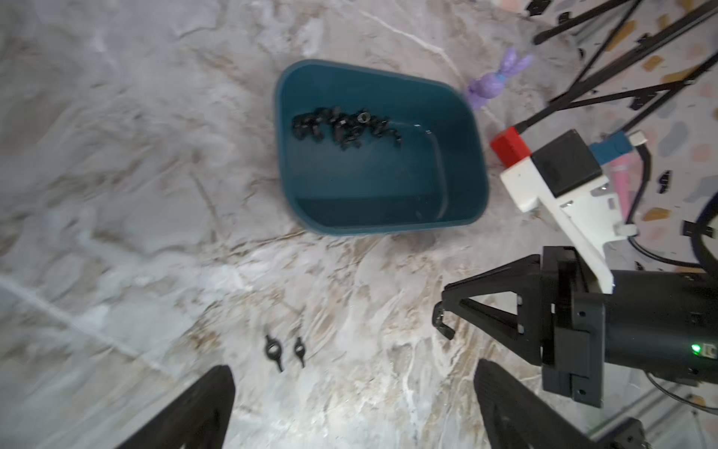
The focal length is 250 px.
If I nudge the red block at column 509, row 147 horizontally to increase its separation from the gripper, does it move right or left?

right

Which side border of the image, right or left, has more space between it and the red block at column 509, row 147?

left

